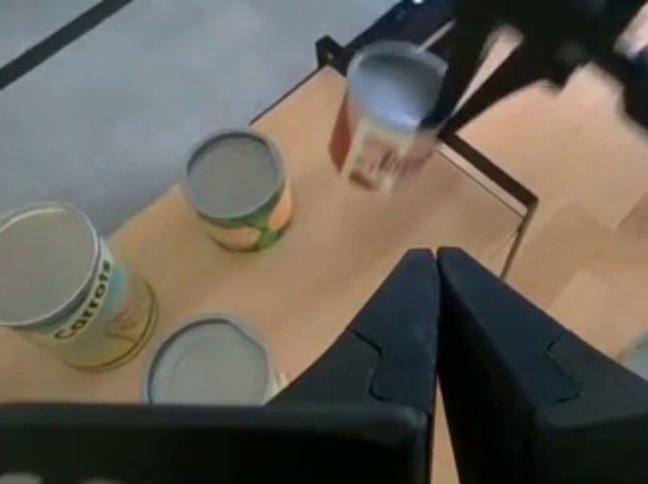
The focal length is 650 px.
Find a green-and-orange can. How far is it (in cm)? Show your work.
Location: (236, 188)
Edges: (212, 134), (268, 246)
Apparent size = √((268 - 212)² + (246 - 134)²) = 125 px
Physical size ≈ 8.3 cm
Depth = focal length · physical size / apparent size = 650 · 8.3 / 125 = 43.2 cm
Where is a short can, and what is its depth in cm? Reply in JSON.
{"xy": [50, 287], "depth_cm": 33.0}
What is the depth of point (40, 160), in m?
1.673
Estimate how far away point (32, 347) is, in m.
0.410
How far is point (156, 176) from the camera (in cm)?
163.6
